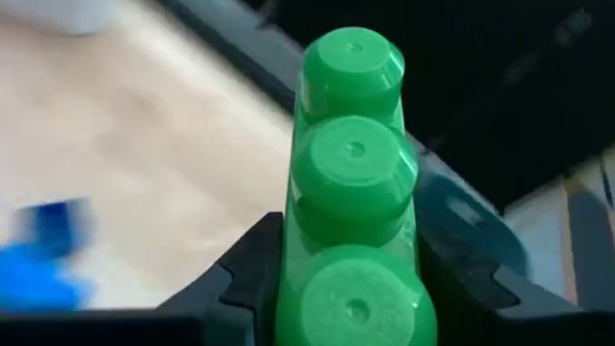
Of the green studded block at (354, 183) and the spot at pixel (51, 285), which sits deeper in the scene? the spot at pixel (51, 285)
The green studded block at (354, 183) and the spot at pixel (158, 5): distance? ~0.501 m
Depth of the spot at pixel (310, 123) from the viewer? ~0.111 m
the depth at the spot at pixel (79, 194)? ~0.318 m
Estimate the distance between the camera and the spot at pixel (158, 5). ~0.492 m
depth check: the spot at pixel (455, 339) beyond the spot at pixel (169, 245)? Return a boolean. false
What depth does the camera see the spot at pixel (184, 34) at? ~0.485 m
